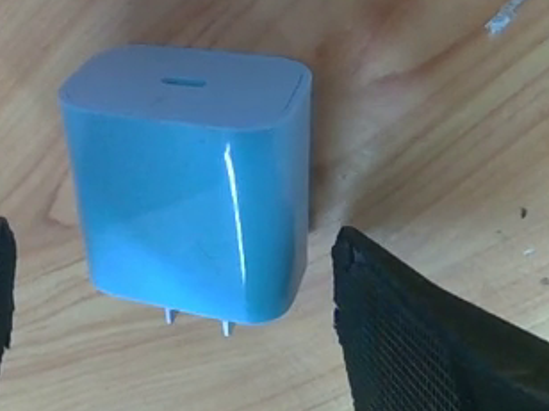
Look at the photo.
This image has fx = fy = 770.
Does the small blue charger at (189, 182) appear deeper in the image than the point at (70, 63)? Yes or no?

No

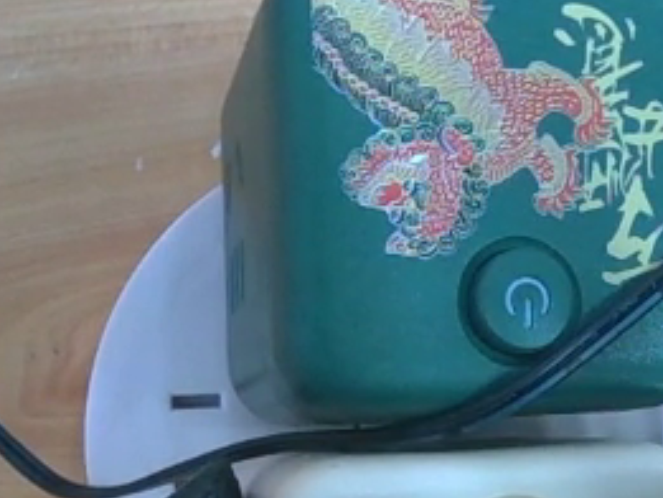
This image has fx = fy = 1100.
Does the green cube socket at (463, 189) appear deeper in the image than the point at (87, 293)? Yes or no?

No

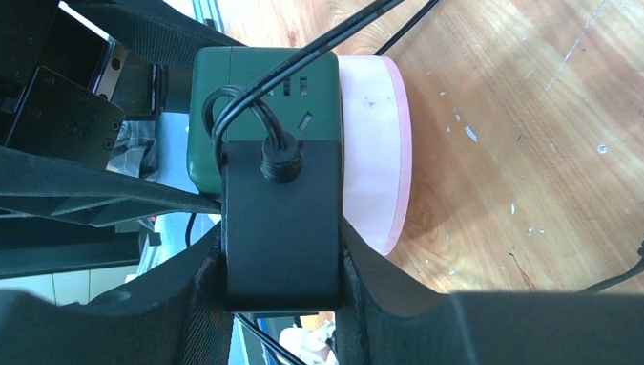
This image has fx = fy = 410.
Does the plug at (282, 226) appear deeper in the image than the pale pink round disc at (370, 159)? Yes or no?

No

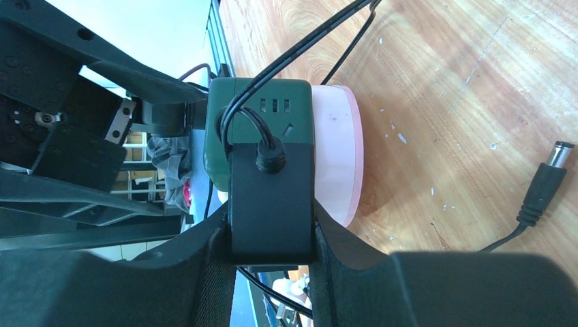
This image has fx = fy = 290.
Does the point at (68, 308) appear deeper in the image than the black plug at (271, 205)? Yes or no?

No

